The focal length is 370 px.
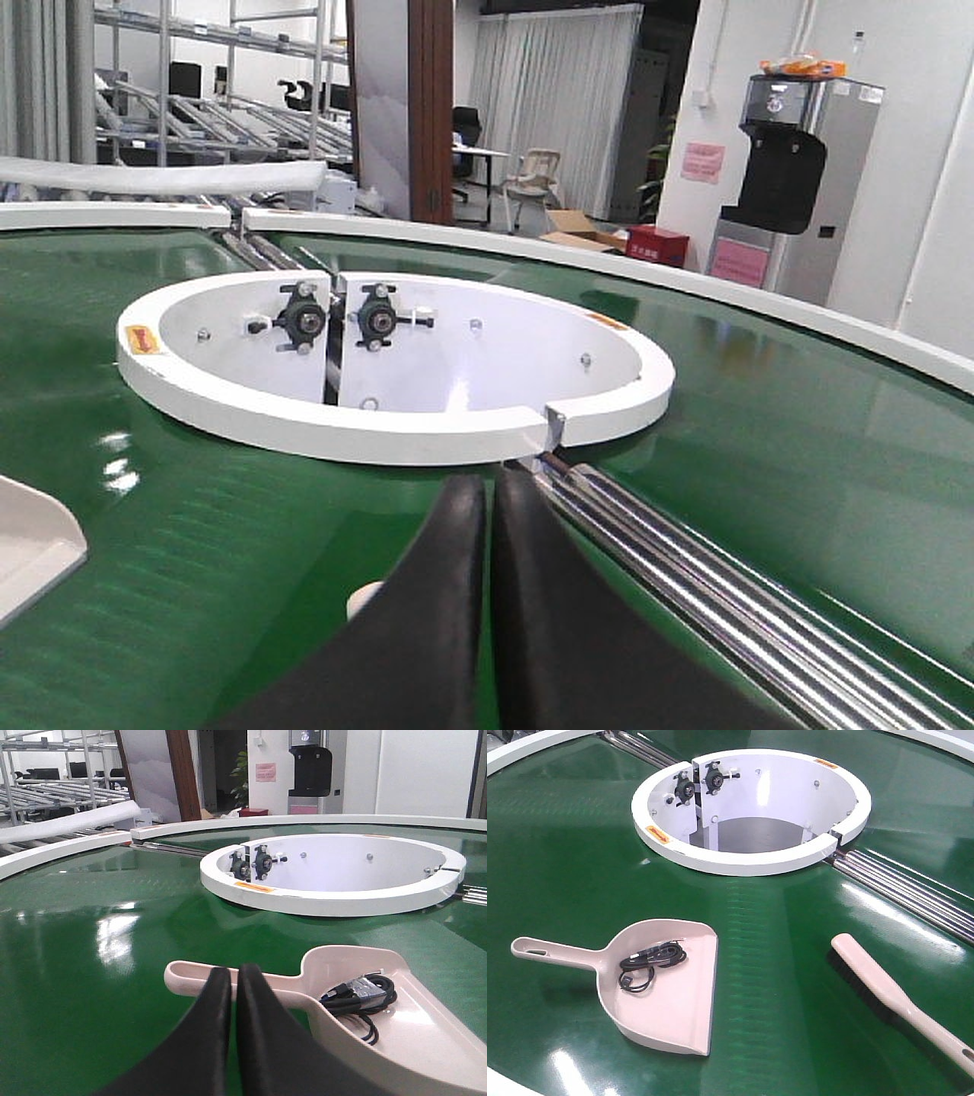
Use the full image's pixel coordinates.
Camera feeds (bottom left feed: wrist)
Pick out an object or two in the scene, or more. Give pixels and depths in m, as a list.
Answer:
- dustpan handle (192, 978): 0.311 m

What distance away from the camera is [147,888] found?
2.706 ft

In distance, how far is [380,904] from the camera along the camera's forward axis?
61.7 centimetres

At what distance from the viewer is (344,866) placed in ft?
3.742

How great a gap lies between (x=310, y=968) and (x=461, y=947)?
26.4cm

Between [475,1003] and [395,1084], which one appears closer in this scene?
[395,1084]

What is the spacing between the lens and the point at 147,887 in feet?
2.727

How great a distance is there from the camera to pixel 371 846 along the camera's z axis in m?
1.098

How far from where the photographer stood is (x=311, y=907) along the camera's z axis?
2.047 ft

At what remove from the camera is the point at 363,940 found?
55.0 centimetres

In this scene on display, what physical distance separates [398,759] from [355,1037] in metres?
3.434

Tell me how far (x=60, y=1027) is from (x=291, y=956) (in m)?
0.288

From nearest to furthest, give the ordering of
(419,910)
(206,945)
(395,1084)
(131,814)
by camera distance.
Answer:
1. (395,1084)
2. (206,945)
3. (419,910)
4. (131,814)

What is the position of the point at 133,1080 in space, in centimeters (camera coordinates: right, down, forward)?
(-1.6, 3.0, 6.3)

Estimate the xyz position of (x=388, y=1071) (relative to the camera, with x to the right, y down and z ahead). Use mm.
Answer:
(108, 119, 259)

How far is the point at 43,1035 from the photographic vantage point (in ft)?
1.247

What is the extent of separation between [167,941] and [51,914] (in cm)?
26.5

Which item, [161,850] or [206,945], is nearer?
[206,945]
